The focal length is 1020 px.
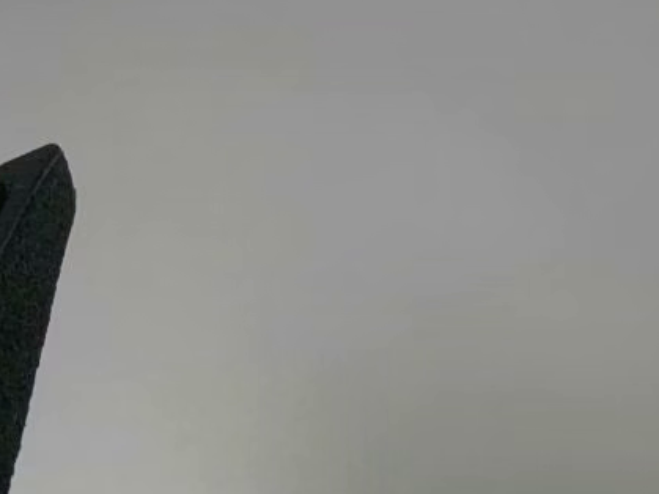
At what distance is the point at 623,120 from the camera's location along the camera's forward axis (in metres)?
0.32

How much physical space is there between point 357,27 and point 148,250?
0.12 metres

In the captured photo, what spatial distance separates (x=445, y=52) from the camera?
13.83 inches

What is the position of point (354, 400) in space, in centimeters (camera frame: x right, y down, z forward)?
(0.7, 3.8, 25.8)

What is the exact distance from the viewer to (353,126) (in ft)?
1.08

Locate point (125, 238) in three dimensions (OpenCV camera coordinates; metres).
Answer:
(-0.059, -0.003, 0.304)

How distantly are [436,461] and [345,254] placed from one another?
7.2 cm

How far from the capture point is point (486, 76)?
0.34 meters

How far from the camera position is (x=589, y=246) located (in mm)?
286

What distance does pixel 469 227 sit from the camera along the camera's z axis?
0.967 feet

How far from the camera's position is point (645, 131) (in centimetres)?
31.6

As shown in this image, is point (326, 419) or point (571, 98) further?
point (571, 98)

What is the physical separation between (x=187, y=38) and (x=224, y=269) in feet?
0.38

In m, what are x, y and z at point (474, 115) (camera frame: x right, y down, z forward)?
(0.048, -0.043, 0.327)

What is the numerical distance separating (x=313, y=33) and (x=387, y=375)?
15.1 cm

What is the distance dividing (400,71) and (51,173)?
24.3 centimetres

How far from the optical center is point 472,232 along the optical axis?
11.57 inches

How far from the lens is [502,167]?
12.22 inches

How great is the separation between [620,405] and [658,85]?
130mm
